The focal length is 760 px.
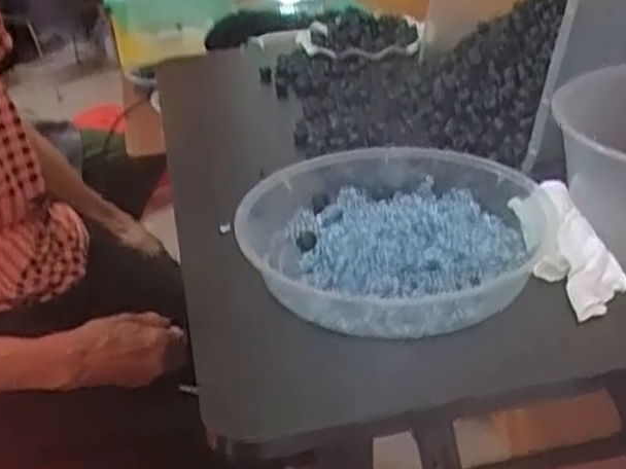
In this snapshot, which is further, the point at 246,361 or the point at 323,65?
the point at 323,65

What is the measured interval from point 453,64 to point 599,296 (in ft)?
1.428

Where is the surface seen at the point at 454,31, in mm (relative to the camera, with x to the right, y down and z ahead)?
(193, -277, 1032)

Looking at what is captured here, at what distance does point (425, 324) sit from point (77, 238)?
1.697ft

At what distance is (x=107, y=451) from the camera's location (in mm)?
709

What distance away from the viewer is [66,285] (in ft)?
2.666

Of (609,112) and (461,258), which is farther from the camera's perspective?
(609,112)

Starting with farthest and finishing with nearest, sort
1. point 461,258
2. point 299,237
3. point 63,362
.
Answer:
point 63,362
point 299,237
point 461,258

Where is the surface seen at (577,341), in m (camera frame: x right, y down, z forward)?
(0.175, 0.072, 0.505)

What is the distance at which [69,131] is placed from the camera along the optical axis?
1.622 metres

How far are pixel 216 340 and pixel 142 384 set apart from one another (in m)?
0.288

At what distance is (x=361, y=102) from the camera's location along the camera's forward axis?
902 mm

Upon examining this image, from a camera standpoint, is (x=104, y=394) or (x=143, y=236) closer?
(x=104, y=394)

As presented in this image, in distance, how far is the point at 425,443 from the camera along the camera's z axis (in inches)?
22.34

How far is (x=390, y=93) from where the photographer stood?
0.915 metres

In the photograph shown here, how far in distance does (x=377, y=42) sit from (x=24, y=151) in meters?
0.551

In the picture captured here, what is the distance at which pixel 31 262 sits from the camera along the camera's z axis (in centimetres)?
80.5

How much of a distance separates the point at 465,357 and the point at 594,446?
18.4cm

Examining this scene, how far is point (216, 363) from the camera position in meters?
0.479

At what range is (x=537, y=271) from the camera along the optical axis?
54.1 cm

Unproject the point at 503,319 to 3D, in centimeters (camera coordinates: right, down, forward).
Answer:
(13.1, 5.8, 51.9)

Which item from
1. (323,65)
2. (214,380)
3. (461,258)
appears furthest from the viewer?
(323,65)

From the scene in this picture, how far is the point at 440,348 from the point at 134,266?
0.457 meters
